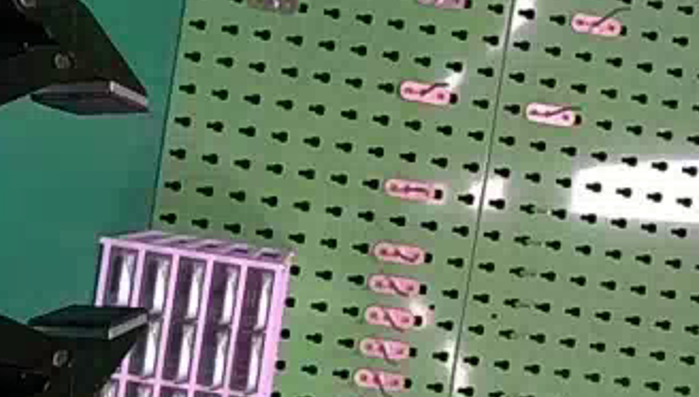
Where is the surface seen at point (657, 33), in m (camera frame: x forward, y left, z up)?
(0.735, -0.485, 0.260)

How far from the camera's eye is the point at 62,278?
0.565m

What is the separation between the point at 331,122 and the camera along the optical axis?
0.709 meters

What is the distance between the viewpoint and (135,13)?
0.674 m

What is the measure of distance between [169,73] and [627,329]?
2.671ft

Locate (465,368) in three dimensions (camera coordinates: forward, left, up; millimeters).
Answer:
(720, -182, -267)

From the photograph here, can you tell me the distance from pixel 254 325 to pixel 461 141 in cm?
41.1

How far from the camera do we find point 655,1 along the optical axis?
73.6 centimetres

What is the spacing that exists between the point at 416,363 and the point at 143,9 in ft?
2.218

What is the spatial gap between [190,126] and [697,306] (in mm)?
849

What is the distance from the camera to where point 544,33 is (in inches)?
28.61

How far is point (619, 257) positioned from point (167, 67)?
77.2 centimetres

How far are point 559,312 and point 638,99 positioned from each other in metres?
0.372

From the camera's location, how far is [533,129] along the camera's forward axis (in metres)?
0.725

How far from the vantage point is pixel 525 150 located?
28.53 inches

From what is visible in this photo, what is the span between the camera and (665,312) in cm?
73.7

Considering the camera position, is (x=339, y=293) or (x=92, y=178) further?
(x=339, y=293)

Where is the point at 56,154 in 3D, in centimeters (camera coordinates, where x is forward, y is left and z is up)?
(56.7, 36.8, 5.5)

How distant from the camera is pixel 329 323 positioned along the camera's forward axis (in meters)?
0.710

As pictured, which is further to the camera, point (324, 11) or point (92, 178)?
point (324, 11)
